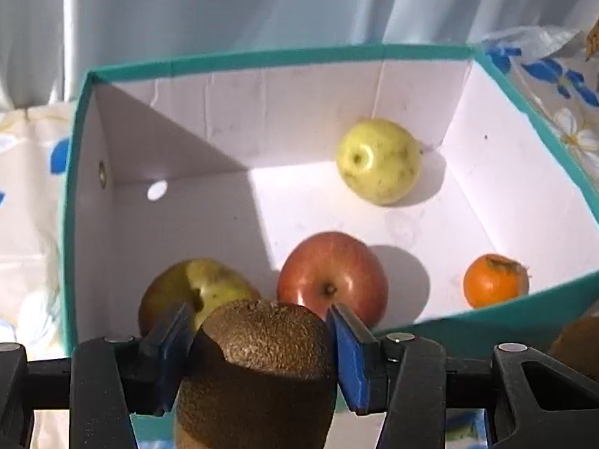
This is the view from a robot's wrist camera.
Judging by the image, how wide do you think the yellow pear at 378,160 is?
=> 6.2 cm.
What's the depth of the teal box at 194,157 in this frame?
=> 38.7 cm.
How much distance lies between the small orange fruit at 493,278 and the teal box at 194,157, point to point?
=> 23.1 cm.
